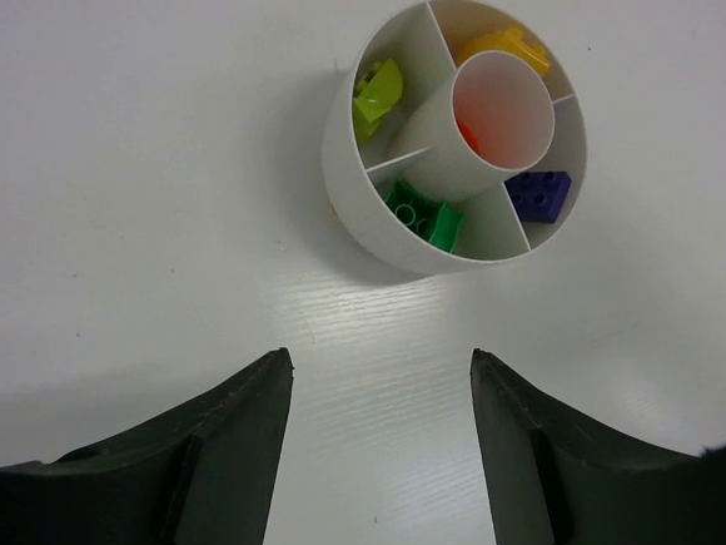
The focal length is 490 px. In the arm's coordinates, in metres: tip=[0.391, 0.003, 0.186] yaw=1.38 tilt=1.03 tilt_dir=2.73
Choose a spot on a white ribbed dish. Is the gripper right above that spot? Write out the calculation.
White ribbed dish: at (423, 38)
Where the gripper would land: (295, 363)
Gap right in the image ≈ 0.055 m
Gap up in the image ≈ 0.181 m
Image right, in the arm's axes = (cos(yaw), sin(yaw)) = (cos(1.38), sin(1.38)) = (0.190, 0.982)
Image up, in the arm's axes = (-sin(yaw), cos(yaw)) = (-0.982, 0.190)
Move = gap right × image right + gap up × image up = 0.055 × (0.190, 0.982) + 0.181 × (-0.982, 0.190) = (-0.167, 0.088) m
Target = tip + move = (0.391, 0.003) + (-0.167, 0.088) = (0.224, 0.091) m
Length of the move = √((-0.167)² + 0.088²) = 0.189 m
Lined up (within 0.02 m)? 0.189 ≥ 0.02, so no
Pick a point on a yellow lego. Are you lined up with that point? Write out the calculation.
Yellow lego: at (506, 40)
Where the gripper would land: (295, 363)
Gap right in the image ≈ 0.087 m
Gap up in the image ≈ 0.166 m
Image right, in the arm's axes = (cos(yaw), sin(yaw)) = (cos(1.38), sin(1.38)) = (0.190, 0.982)
Image up, in the arm's axes = (-sin(yaw), cos(yaw)) = (-0.982, 0.190)
Move = gap right × image right + gap up × image up = 0.087 × (0.190, 0.982) + 0.166 × (-0.982, 0.190) = (-0.146, 0.117) m
Target = tip + move = (0.391, 0.003) + (-0.146, 0.117) = (0.245, 0.120) m
Length of the move = √((-0.146)² + 0.117²) = 0.187 m
Lined up (within 0.02 m)? 0.187 ≥ 0.02, so no
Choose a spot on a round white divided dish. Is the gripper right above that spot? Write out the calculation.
Round white divided dish: at (523, 118)
Where the gripper would land: (295, 363)
Gap right in the image ≈ 0.109 m
Gap up in the image ≈ 0.136 m
Image right, in the arm's axes = (cos(yaw), sin(yaw)) = (cos(1.38), sin(1.38)) = (0.190, 0.982)
Image up, in the arm's axes = (-sin(yaw), cos(yaw)) = (-0.982, 0.190)
Move = gap right × image right + gap up × image up = 0.109 × (0.190, 0.982) + 0.136 × (-0.982, 0.190) = (-0.113, 0.133) m
Target = tip + move = (0.391, 0.003) + (-0.113, 0.133) = (0.278, 0.136) m
Length of the move = √((-0.113)² + 0.133²) = 0.175 m
Lined up (within 0.02 m)? 0.175 ≥ 0.02, so no
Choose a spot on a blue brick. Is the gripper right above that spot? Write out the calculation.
Blue brick: at (537, 194)
Where the gripper would land: (295, 363)
Gap right in the image ≈ 0.130 m
Gap up in the image ≈ 0.101 m
Image right, in the arm's axes = (cos(yaw), sin(yaw)) = (cos(1.38), sin(1.38)) = (0.190, 0.982)
Image up, in the arm's axes = (-sin(yaw), cos(yaw)) = (-0.982, 0.190)
Move = gap right × image right + gap up × image up = 0.130 × (0.190, 0.982) + 0.101 × (-0.982, 0.190) = (-0.074, 0.147) m
Target = tip + move = (0.391, 0.003) + (-0.074, 0.147) = (0.317, 0.150) m
Length of the move = √((-0.074)² + 0.147²) = 0.165 m
Lined up (within 0.02 m)? 0.165 ≥ 0.02, so no
